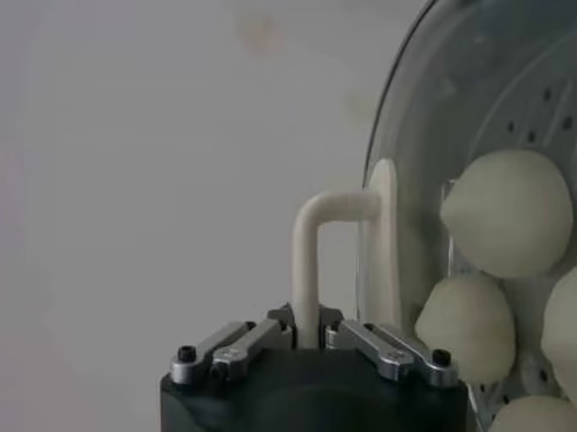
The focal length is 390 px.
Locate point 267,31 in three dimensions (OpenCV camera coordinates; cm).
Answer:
(-3.6, -31.2, 65.8)

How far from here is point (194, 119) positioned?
1.973ft

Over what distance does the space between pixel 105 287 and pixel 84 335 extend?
2.57 inches

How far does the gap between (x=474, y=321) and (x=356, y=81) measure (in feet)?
1.588

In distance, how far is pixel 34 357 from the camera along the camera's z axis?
19.16 inches

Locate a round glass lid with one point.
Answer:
[523, 69]

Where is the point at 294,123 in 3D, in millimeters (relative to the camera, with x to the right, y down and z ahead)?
(9, -143, 605)

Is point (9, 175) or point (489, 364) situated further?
point (9, 175)

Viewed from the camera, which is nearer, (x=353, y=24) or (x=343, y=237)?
(x=343, y=237)

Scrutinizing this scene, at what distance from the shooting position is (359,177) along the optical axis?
58.2 centimetres

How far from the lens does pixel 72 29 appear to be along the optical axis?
2.120 ft

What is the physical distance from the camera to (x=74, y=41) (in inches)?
25.18

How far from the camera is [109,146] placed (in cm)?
58.3

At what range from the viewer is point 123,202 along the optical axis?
553 millimetres

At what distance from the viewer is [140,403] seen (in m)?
0.474

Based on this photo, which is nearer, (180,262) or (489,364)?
(489,364)

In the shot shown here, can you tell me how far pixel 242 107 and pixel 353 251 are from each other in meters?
0.281

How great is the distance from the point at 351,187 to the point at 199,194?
224 mm
